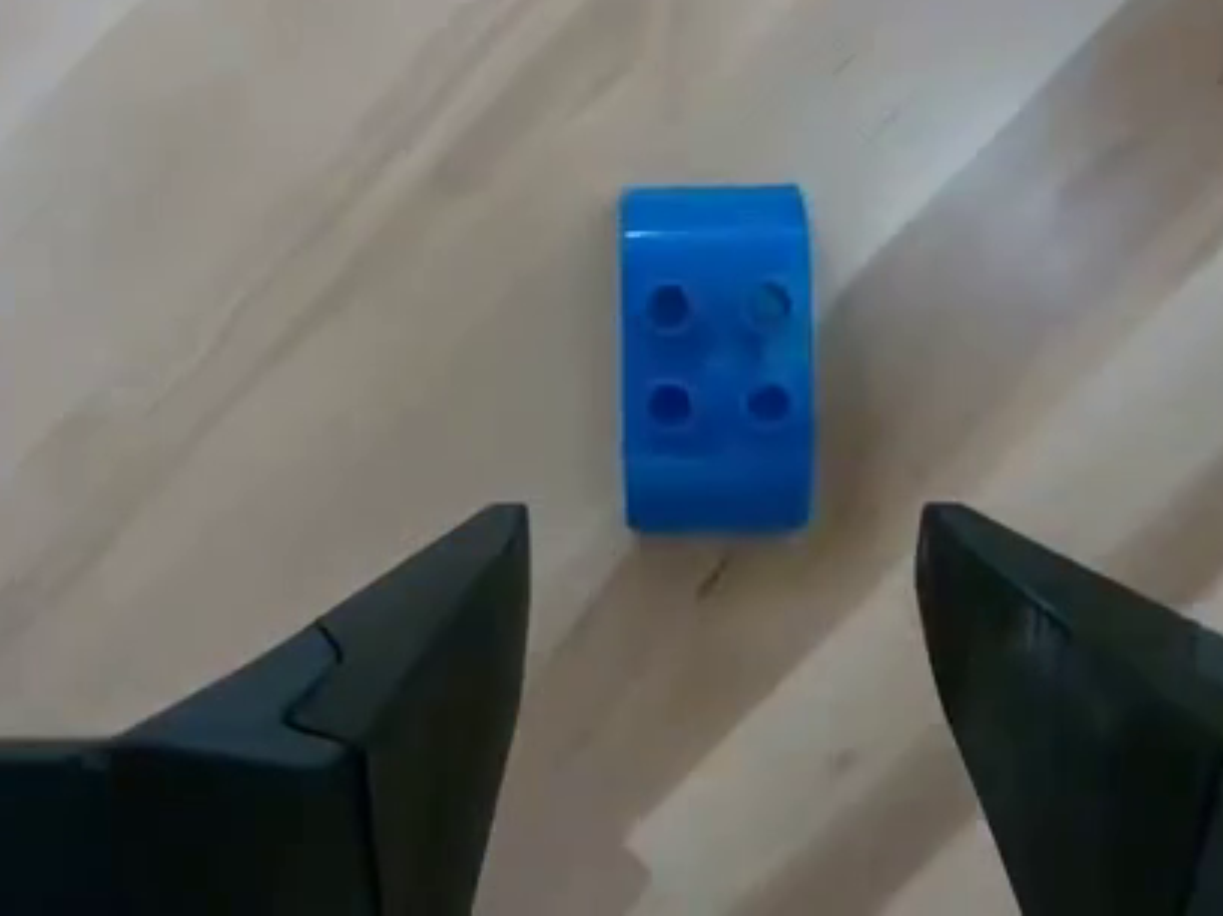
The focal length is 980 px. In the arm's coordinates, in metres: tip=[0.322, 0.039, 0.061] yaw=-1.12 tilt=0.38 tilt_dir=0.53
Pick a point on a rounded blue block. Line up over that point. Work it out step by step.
Rounded blue block: at (713, 361)
Going straight down, the gripper lands at: (719, 506)
Offset right in the picture ≈ -0.001 m
Offset up in the picture ≈ 0.024 m
Picture right, in the arm's axes = (cos(yaw), sin(yaw)) = (cos(-1.12), sin(-1.12)) = (0.436, -0.900)
Picture up, in the arm's axes = (-sin(yaw), cos(yaw)) = (0.900, 0.436)
Move = offset right × picture right + offset up × picture up = -0.001 × (0.436, -0.900) + 0.024 × (0.900, 0.436) = (0.021, 0.011) m
Target = tip + move = (0.322, 0.039) + (0.021, 0.011) = (0.343, 0.050) m
Length of the move = √(0.021² + 0.011²) = 0.024 m
Lined up to begin with (within 0.02 m)? 0.024 ≥ 0.02, so no
